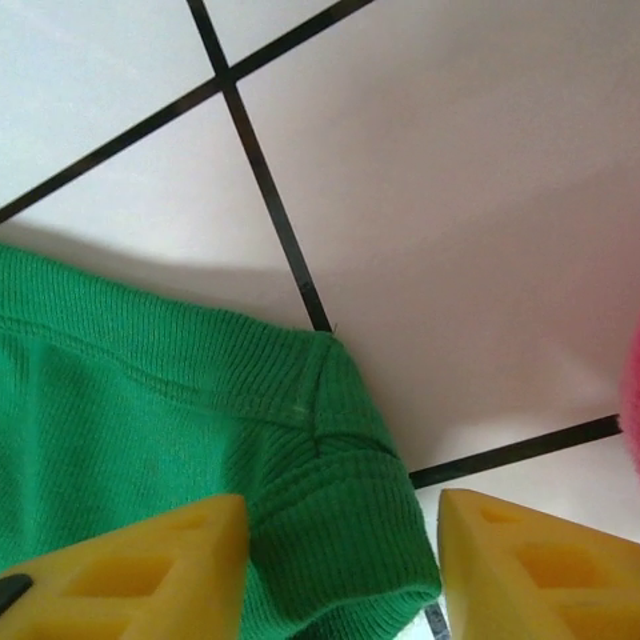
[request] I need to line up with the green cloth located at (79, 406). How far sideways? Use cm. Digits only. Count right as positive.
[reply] -6.6
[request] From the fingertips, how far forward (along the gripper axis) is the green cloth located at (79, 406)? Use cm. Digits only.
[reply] 4.2
